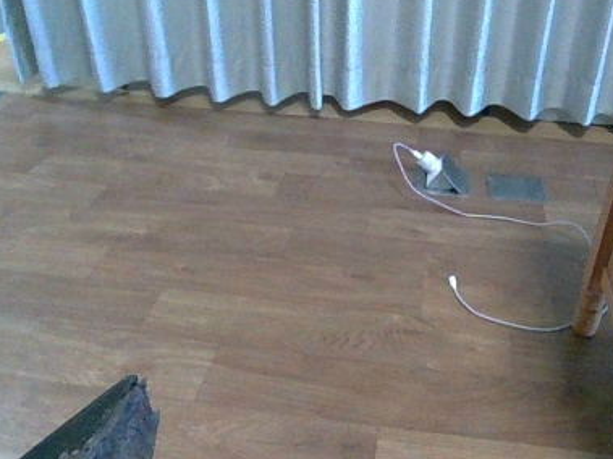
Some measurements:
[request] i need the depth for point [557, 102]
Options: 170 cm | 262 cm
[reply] 170 cm
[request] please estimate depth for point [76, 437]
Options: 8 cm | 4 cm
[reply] 8 cm
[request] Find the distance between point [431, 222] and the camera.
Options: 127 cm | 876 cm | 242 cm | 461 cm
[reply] 127 cm
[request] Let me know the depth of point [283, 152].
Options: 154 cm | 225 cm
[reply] 154 cm
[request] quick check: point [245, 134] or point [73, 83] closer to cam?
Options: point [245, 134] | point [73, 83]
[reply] point [245, 134]
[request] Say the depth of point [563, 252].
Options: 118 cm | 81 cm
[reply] 118 cm
